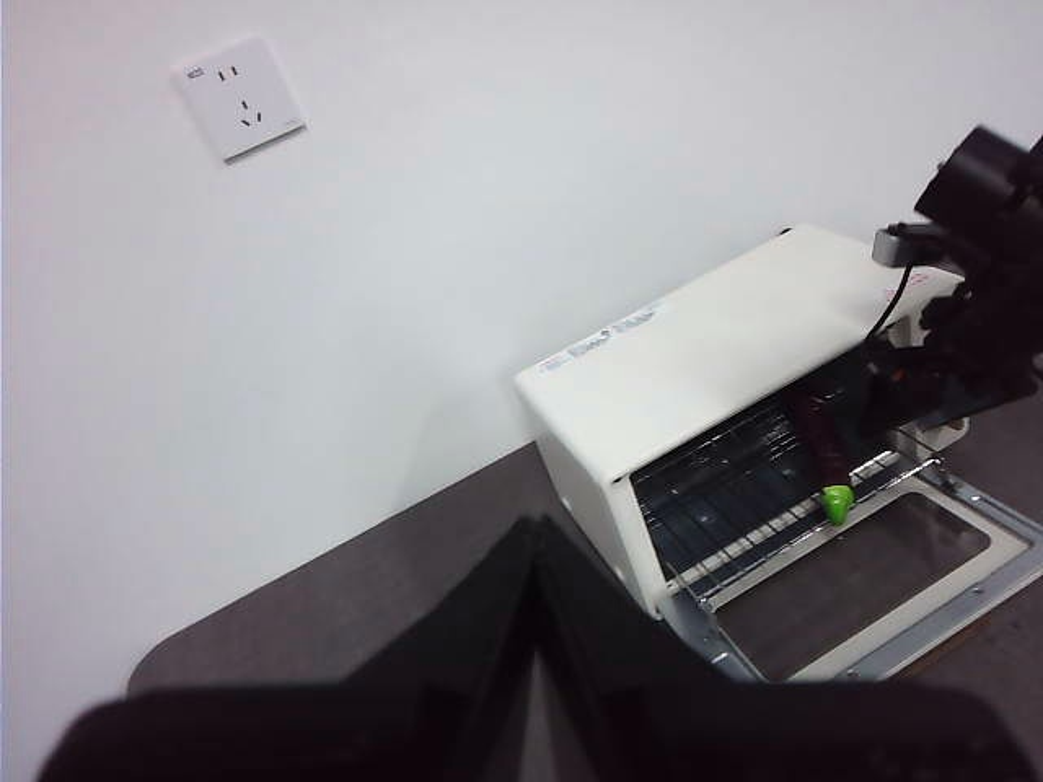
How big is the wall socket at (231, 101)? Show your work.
Actual span ≈ 8.6 cm
Edges: (198, 118), (281, 77)
Span in the image = √((281 − 198)² + (118 − 77)²) = 93 px
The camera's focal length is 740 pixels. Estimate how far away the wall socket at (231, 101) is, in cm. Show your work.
Distance from the camera = focal length × actual span ÷ span in the image = 740 × 8.6 ÷ 93 = 68.4 cm
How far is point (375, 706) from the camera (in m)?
0.055
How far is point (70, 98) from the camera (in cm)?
65.1
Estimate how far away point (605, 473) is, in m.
0.576
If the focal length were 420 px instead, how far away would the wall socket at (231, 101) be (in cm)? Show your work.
Distance from the camera = focal length × actual span ÷ span in the image = 420 × 8.6 ÷ 93 = 38.8 cm
